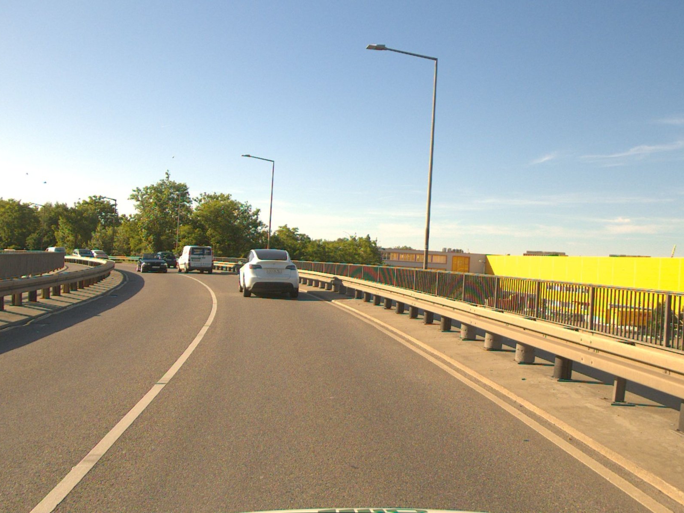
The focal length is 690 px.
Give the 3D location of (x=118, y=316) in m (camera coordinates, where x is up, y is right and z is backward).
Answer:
(-1.34, -5.23, -16.09)

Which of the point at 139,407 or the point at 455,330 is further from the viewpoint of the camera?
the point at 455,330

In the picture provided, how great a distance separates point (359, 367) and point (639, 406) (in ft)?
12.4

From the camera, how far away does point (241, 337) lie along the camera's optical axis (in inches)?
494

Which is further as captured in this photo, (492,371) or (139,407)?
(492,371)

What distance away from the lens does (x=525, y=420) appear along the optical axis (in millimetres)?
6511

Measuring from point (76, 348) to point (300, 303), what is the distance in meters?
10.8

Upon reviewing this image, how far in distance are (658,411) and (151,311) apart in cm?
1329

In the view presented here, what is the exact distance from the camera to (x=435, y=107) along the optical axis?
25561 mm

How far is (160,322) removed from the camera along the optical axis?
48.6 feet

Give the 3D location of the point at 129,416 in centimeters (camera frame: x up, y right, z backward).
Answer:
(-141, -196, -638)

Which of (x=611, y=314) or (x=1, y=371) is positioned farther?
(x=611, y=314)

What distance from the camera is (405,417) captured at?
6.59 meters

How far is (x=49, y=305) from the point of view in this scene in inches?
686

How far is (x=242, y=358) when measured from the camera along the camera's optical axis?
10182mm

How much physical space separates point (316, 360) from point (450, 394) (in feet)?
8.98

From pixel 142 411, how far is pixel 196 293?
18814 millimetres

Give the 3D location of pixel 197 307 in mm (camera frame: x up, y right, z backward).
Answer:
(-1317, -3925, -18675)

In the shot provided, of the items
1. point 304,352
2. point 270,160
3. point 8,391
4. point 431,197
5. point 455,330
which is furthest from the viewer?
point 270,160

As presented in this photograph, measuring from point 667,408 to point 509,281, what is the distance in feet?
36.5

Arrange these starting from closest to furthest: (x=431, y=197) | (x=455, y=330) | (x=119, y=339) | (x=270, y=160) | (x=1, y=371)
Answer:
(x=1, y=371)
(x=119, y=339)
(x=455, y=330)
(x=431, y=197)
(x=270, y=160)

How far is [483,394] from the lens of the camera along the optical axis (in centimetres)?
787

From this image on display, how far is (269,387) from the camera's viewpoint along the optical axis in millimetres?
7872
